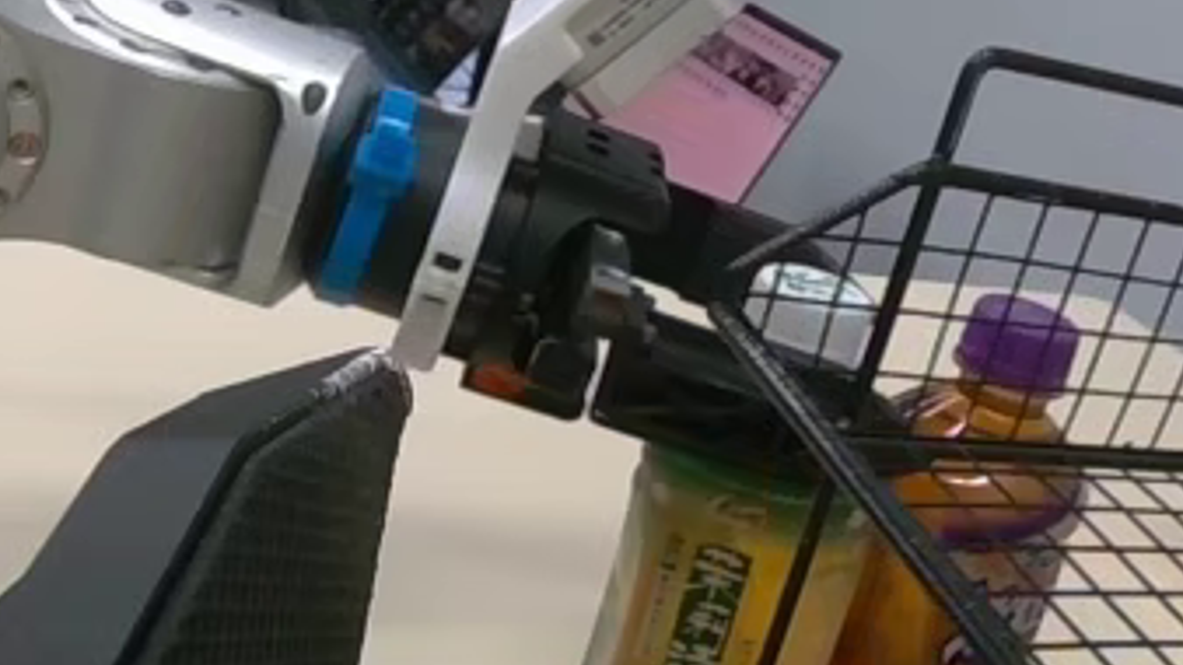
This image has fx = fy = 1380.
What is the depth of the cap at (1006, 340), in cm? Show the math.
Physical span ~ 3.1 cm
Edges: (967, 327), (1074, 362)
Apparent span = sqrt((1074 - 967)**2 + (362 - 327)**2) = 113 px
Distance = focal length * physical span / apparent span = 1380 * 3.1 / 113 = 37.9 cm
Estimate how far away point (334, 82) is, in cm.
28.1
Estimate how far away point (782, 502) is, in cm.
32.5
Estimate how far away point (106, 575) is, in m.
0.065
